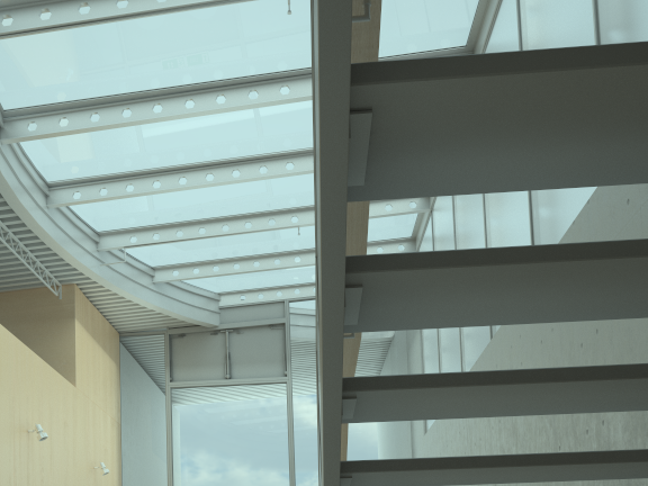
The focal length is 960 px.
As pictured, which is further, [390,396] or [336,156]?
[390,396]

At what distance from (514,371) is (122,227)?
10570mm

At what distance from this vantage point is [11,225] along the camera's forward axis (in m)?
10.8

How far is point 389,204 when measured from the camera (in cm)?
1288

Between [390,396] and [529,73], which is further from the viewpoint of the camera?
[390,396]

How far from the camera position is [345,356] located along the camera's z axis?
4.22m

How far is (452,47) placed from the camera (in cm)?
959

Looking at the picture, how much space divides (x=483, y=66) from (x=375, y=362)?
46.2 feet

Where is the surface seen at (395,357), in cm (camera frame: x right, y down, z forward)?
(116, 183, 1567)

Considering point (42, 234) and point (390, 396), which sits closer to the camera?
point (390, 396)

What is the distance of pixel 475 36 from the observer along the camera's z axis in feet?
30.9

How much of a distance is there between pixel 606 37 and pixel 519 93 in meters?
4.11

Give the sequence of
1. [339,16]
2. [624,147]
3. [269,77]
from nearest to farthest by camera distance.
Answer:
[339,16]
[624,147]
[269,77]

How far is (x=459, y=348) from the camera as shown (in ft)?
34.7

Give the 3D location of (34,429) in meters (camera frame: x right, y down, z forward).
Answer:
(-3.23, 2.01, 10.35)

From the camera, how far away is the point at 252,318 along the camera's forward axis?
52.1ft

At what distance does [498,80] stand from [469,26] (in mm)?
7758

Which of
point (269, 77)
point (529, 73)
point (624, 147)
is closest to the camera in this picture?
point (529, 73)

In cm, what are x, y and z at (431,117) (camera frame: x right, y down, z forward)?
(19, -21, 184)

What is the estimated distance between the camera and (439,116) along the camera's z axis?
184cm

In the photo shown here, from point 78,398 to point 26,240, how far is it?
2.44 m

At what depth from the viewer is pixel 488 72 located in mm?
1727

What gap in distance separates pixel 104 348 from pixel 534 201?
8.88 m
